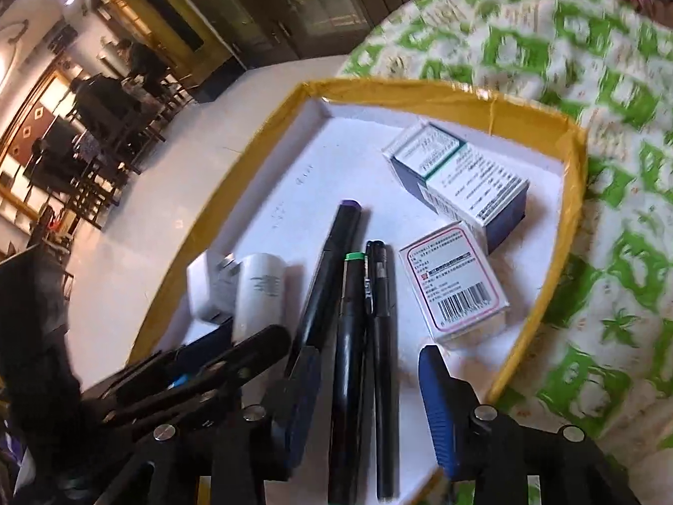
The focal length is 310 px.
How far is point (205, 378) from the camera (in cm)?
11.0
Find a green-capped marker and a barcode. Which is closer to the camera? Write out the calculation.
Green-capped marker: at (345, 370), depth ≈ 15.0 cm
Barcode: at (463, 302), depth ≈ 11.8 cm
Compare the depths: 11.8 < 15.0
Answer: barcode
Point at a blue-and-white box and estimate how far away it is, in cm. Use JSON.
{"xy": [458, 180], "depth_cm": 13.6}
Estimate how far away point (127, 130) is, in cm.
197.6
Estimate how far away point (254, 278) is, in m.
0.175
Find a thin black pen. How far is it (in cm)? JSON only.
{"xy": [382, 364], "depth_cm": 14.7}
